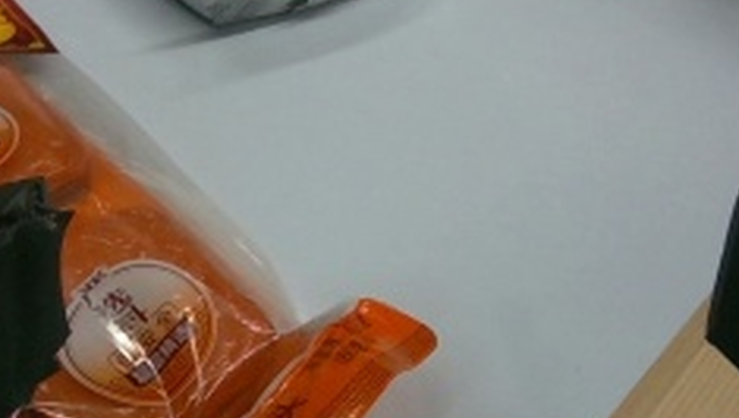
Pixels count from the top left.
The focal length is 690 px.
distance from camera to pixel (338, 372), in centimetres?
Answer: 15.8 cm
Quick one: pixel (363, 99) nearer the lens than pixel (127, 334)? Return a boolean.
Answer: false
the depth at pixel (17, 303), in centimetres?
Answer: 7.5 cm
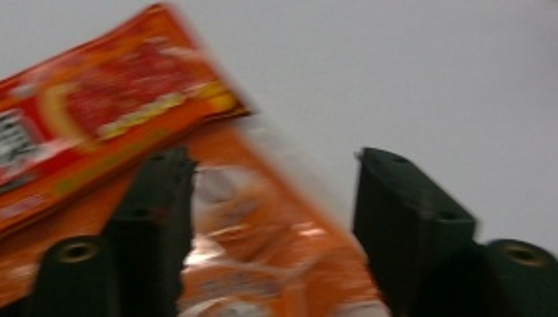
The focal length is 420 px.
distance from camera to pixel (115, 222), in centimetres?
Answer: 7.1 cm
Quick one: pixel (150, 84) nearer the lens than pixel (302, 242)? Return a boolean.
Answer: false
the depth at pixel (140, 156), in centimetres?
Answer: 19.5 cm
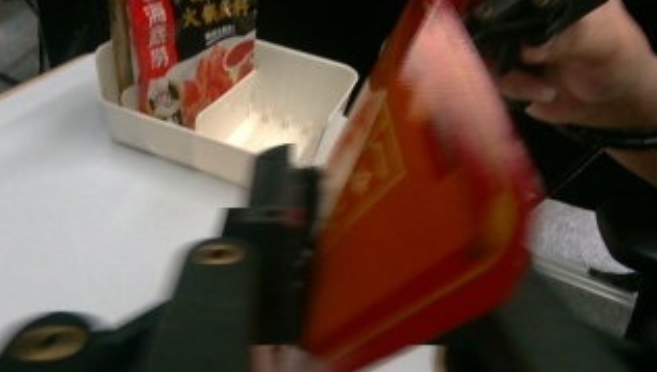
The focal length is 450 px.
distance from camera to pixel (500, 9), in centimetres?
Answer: 18.7 cm
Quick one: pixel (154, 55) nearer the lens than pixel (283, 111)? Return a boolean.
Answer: true
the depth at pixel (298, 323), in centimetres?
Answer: 8.5 cm
